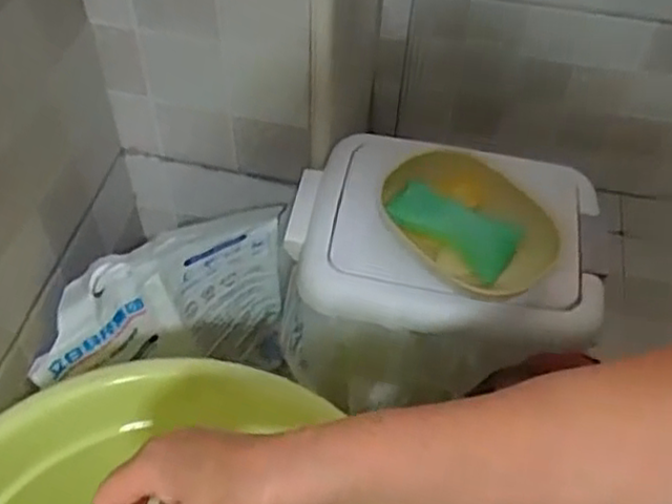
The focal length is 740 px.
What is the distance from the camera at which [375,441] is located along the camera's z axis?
347mm

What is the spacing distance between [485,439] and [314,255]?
0.935 feet

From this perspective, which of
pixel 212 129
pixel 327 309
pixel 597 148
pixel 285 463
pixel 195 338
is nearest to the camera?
pixel 285 463

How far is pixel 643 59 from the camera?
3.331 feet

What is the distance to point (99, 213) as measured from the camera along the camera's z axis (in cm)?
72.8

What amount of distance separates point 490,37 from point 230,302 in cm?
52.8

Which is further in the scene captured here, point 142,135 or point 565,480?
point 142,135

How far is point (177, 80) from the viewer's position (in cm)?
66.1

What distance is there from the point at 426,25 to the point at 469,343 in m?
0.52

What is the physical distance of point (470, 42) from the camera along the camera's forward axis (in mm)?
1034

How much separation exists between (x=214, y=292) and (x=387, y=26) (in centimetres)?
48.3

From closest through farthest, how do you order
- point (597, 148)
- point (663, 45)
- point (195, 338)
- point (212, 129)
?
point (212, 129) → point (195, 338) → point (663, 45) → point (597, 148)

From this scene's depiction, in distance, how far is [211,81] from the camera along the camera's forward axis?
65.5 cm

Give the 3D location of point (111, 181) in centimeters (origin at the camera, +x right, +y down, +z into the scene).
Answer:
(-22.6, -7.1, 74.4)

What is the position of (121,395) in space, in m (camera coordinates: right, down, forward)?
(-0.162, 0.108, 0.557)

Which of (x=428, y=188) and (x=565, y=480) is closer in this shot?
(x=565, y=480)

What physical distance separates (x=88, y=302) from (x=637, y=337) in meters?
0.77

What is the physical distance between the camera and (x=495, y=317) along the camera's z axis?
0.57 m

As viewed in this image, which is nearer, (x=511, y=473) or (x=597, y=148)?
(x=511, y=473)

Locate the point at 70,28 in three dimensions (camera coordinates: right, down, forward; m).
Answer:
(-0.227, -0.191, 0.633)

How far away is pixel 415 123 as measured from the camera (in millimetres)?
1194

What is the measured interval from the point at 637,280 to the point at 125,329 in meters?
0.76

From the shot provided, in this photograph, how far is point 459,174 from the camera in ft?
2.07
